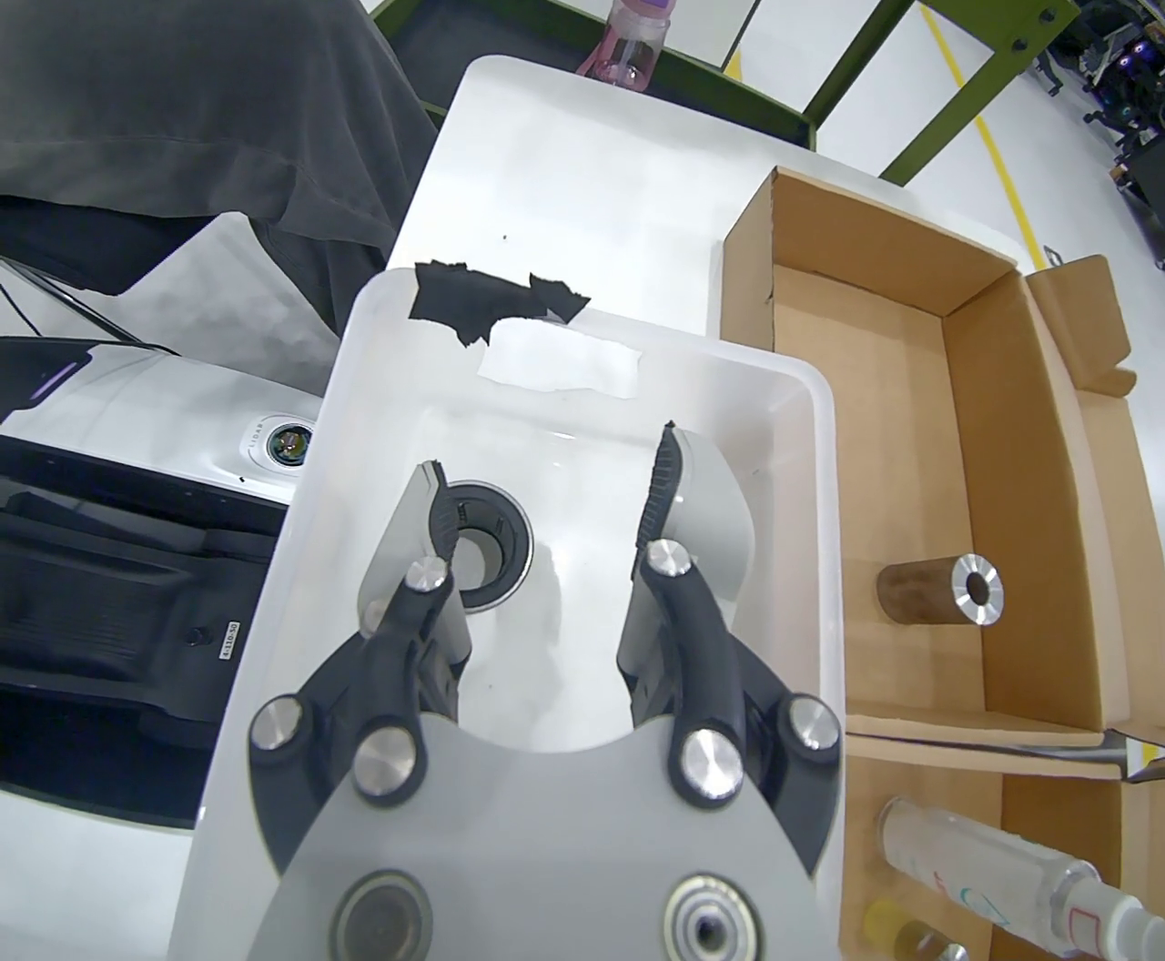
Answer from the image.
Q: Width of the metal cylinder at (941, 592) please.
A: 3.7 cm
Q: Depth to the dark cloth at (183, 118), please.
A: 30.9 cm
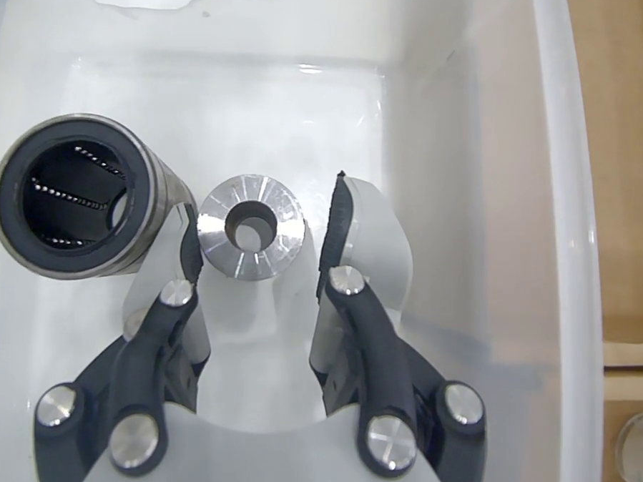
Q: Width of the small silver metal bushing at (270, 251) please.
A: 3.8 cm
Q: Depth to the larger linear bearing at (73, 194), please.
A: 12.5 cm
